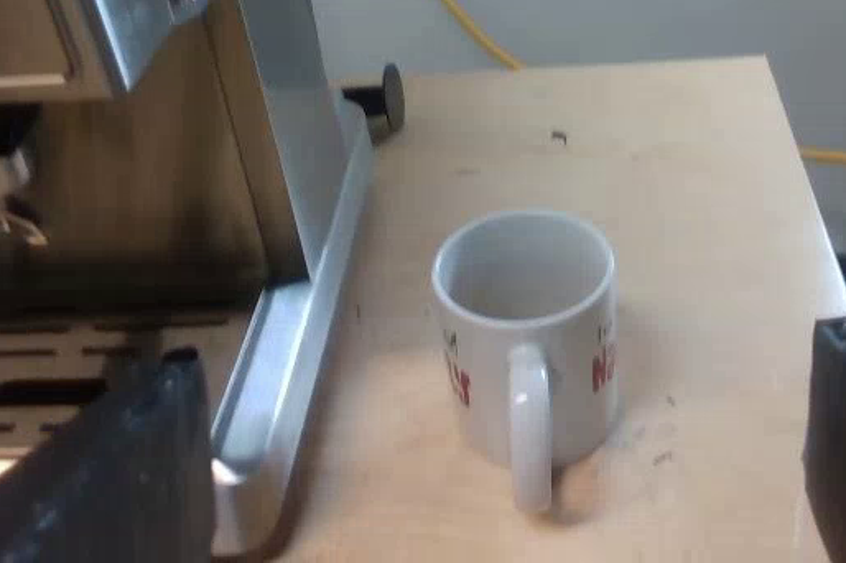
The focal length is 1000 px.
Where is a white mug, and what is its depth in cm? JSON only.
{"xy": [524, 279], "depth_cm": 49.0}
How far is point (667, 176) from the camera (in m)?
0.646
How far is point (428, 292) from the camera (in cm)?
57.5
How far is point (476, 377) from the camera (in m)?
0.437
